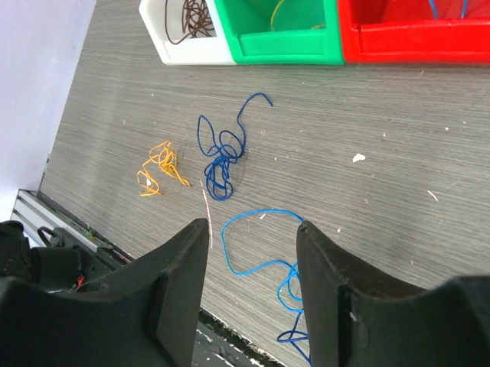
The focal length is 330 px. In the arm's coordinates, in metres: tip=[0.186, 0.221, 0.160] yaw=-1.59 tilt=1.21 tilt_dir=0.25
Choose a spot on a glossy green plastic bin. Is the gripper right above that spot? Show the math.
Glossy green plastic bin: at (302, 42)
Going straight down, the gripper lands at: (360, 246)
Gap right in the picture ≈ -0.019 m
Gap up in the picture ≈ 0.170 m
Picture right, in the arm's axes = (cos(yaw), sin(yaw)) = (cos(-1.59), sin(-1.59)) = (-0.019, -1.000)
Picture up, in the arm's axes = (-sin(yaw), cos(yaw)) = (1.000, -0.019)
Move = gap right × picture right + gap up × picture up = -0.019 × (-0.019, -1.000) + 0.170 × (1.000, -0.019) = (0.170, 0.016) m
Target = tip + move = (0.186, 0.221) + (0.170, 0.016) = (0.356, 0.237) m
Distance to move = √(0.170² + 0.016²) = 0.171 m
Lined up (within 0.02 m)? 0.171 ≥ 0.02, so no
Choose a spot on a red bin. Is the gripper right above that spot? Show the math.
Red bin: at (393, 32)
Going straight down, the gripper lands at: (360, 246)
Gap right in the picture ≈ 0.052 m
Gap up in the picture ≈ 0.144 m
Picture right, in the arm's axes = (cos(yaw), sin(yaw)) = (cos(-1.59), sin(-1.59)) = (-0.019, -1.000)
Picture up, in the arm's axes = (-sin(yaw), cos(yaw)) = (1.000, -0.019)
Move = gap right × picture right + gap up × picture up = 0.052 × (-0.019, -1.000) + 0.144 × (1.000, -0.019) = (0.143, -0.055) m
Target = tip + move = (0.186, 0.221) + (0.143, -0.055) = (0.329, 0.166) m
Distance to move = √(0.143² + (-0.055)²) = 0.153 m
Lined up (within 0.02 m)? 0.153 ≥ 0.02, so no
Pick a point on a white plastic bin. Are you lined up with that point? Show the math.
White plastic bin: at (203, 50)
Going straight down, the gripper lands at: (360, 246)
Gap right in the picture ≈ -0.136 m
Gap up in the picture ≈ 0.213 m
Picture right, in the arm's axes = (cos(yaw), sin(yaw)) = (cos(-1.59), sin(-1.59)) = (-0.019, -1.000)
Picture up, in the arm's axes = (-sin(yaw), cos(yaw)) = (1.000, -0.019)
Move = gap right × picture right + gap up × picture up = -0.136 × (-0.019, -1.000) + 0.213 × (1.000, -0.019) = (0.216, 0.132) m
Target = tip + move = (0.186, 0.221) + (0.216, 0.132) = (0.402, 0.353) m
Distance to move = √(0.216² + 0.132²) = 0.253 m
Lined up (within 0.02 m)? 0.253 ≥ 0.02, so no
